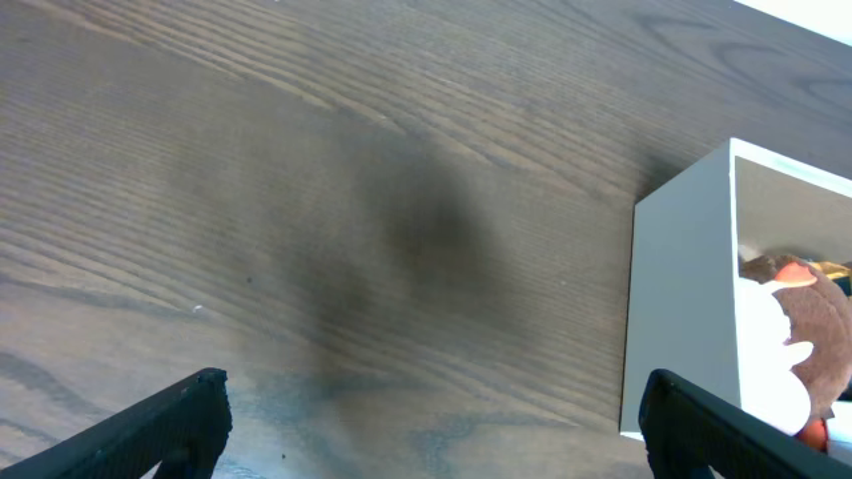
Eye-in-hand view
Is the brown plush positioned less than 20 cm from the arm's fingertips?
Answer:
no
